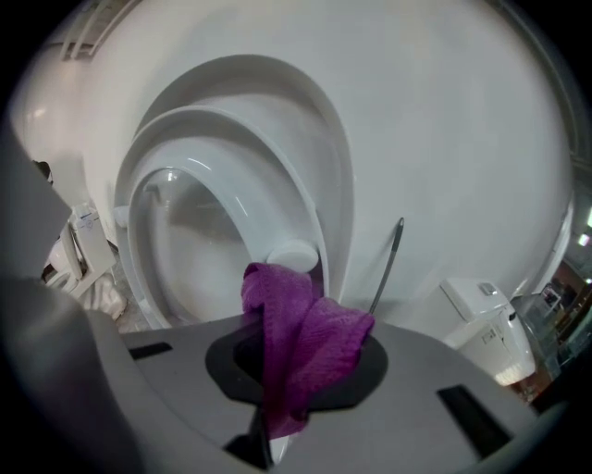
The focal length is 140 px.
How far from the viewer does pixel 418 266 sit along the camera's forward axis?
50.7cm

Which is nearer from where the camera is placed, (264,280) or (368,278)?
(264,280)

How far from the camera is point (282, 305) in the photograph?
0.264 feet

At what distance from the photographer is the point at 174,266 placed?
8.76 inches

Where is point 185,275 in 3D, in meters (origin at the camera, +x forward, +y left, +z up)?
(0.230, 0.226, -0.076)

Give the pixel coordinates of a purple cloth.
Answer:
[301, 343]

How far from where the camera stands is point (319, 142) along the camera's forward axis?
13.1 cm

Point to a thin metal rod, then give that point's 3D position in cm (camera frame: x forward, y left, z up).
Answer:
(389, 264), at (51.4, -37.7, -11.2)

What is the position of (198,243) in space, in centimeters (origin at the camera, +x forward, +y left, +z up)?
(20.2, 16.5, -1.1)

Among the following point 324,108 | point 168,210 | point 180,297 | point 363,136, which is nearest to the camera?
point 324,108

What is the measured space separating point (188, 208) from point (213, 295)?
0.173 metres

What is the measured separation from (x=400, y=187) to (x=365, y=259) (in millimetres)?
304

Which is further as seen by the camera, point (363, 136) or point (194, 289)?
point (363, 136)

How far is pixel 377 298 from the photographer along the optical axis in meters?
0.544

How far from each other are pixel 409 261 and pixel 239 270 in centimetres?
64.5

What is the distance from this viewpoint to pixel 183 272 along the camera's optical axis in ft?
0.747

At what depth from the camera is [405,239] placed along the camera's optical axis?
47.2 cm

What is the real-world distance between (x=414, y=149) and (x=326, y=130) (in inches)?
17.49

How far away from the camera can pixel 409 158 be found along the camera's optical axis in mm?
352
